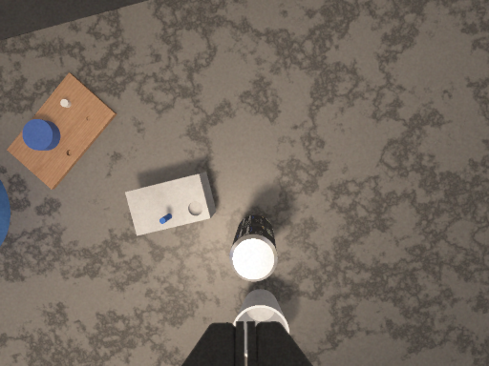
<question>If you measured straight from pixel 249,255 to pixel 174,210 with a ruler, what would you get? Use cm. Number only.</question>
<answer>13.2</answer>
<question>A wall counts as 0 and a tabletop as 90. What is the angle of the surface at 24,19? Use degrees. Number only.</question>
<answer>0</answer>
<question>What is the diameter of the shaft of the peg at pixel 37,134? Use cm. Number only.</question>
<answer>4.4</answer>
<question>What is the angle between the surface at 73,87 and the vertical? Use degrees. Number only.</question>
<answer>90</answer>
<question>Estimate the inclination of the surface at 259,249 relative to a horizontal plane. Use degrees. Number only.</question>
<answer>0</answer>
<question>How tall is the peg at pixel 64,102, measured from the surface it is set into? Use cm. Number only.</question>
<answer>0.8</answer>
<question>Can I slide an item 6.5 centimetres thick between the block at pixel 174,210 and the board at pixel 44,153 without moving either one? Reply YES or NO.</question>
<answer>YES.</answer>
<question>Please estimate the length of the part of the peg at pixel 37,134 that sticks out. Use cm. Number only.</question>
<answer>1.9</answer>
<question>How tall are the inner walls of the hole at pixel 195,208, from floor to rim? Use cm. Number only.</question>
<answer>0.9</answer>
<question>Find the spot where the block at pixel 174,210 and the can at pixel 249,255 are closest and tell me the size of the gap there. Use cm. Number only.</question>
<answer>3.8</answer>
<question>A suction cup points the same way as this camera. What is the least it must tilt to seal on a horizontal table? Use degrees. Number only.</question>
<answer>5</answer>
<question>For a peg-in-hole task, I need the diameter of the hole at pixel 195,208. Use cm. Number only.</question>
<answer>1.9</answer>
